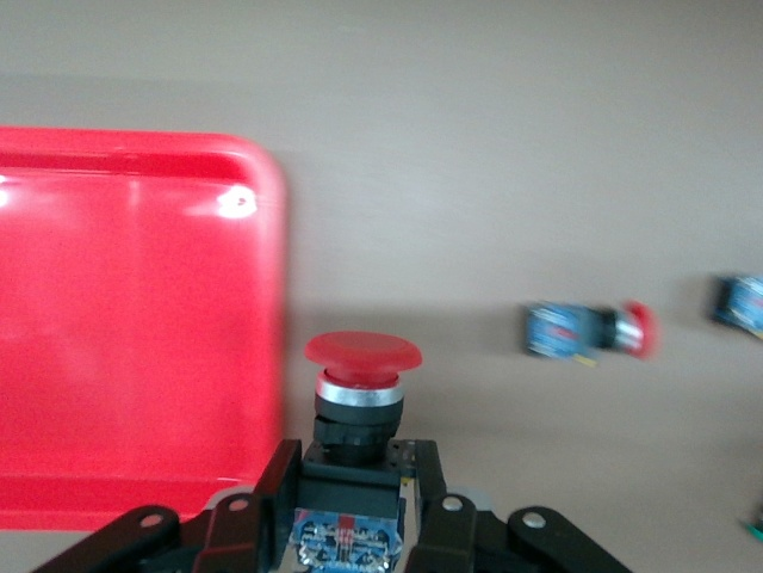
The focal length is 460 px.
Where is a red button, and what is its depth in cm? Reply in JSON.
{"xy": [364, 361], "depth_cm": 14.0}
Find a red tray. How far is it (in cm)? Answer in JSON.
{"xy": [141, 239], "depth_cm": 31.8}
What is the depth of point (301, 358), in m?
0.327
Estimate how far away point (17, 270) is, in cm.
31.9
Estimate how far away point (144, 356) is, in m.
0.325
